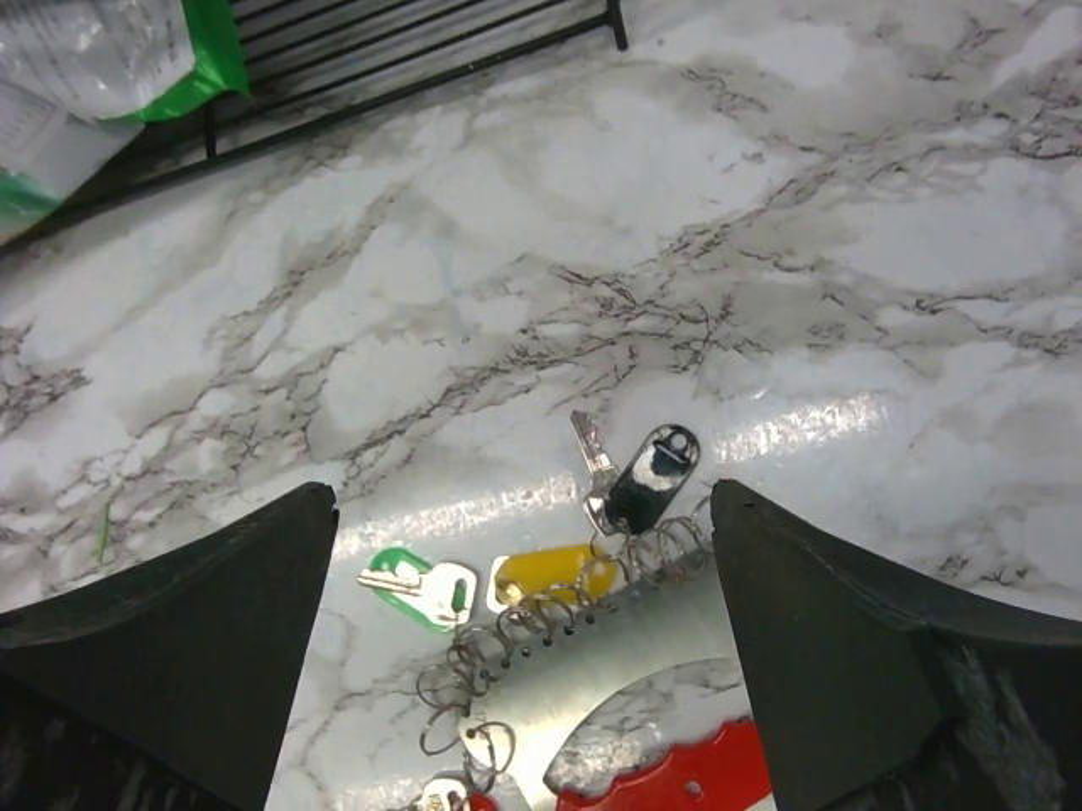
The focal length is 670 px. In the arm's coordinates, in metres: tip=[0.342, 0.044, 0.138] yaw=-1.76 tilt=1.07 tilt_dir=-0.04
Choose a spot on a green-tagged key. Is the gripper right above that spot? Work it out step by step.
Green-tagged key: pixel (420, 582)
Spot straight below the gripper: (613, 509)
Gap right in the picture ≈ -0.085 m
Gap up in the picture ≈ -0.030 m
Picture right, in the arm's axes = (cos(yaw), sin(yaw)) = (cos(-1.76), sin(-1.76)) = (-0.188, -0.982)
Picture up, in the arm's axes = (-sin(yaw), cos(yaw)) = (0.982, -0.188)
Move = gap right × picture right + gap up × picture up = -0.085 × (-0.188, -0.982) + (-0.030) × (0.982, -0.188) = (-0.013, 0.089) m
New position = tip + move = (0.342, 0.044) + (-0.013, 0.089) = (0.329, 0.133) m
Length of the move = √((-0.013)² + 0.089²) = 0.090 m
Lined up (within 0.02 m)? 0.090 ≥ 0.02, so no
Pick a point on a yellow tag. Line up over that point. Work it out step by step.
Yellow tag: pixel (548, 576)
Spot straight below the gripper: (613, 509)
Gap right in the picture ≈ -0.026 m
Gap up in the picture ≈ -0.026 m
Picture right, in the arm's axes = (cos(yaw), sin(yaw)) = (cos(-1.76), sin(-1.76)) = (-0.188, -0.982)
Picture up, in the arm's axes = (-sin(yaw), cos(yaw)) = (0.982, -0.188)
Move = gap right × picture right + gap up × picture up = -0.026 × (-0.188, -0.982) + (-0.026) × (0.982, -0.188) = (-0.021, 0.030) m
New position = tip + move = (0.342, 0.044) + (-0.021, 0.030) = (0.321, 0.074) m
Length of the move = √((-0.021)² + 0.030²) = 0.037 m
Already lined up (within 0.02 m)? 0.037 ≥ 0.02, so no
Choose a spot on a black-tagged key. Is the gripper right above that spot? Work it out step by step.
Black-tagged key: pixel (651, 477)
Spot straight below the gripper: (613, 509)
Gap right in the picture ≈ 0.017 m
Gap up in the picture ≈ 0.012 m
Picture right, in the arm's axes = (cos(yaw), sin(yaw)) = (cos(-1.76), sin(-1.76)) = (-0.188, -0.982)
Picture up, in the arm's axes = (-sin(yaw), cos(yaw)) = (0.982, -0.188)
Move = gap right × picture right + gap up × picture up = 0.017 × (-0.188, -0.982) + 0.012 × (0.982, -0.188) = (0.009, -0.019) m
New position = tip + move = (0.342, 0.044) + (0.009, -0.019) = (0.351, 0.025) m
Length of the move = √(0.009² + (-0.019)²) = 0.021 m
Lined up (within 0.02 m)? 0.021 ≥ 0.02, so no
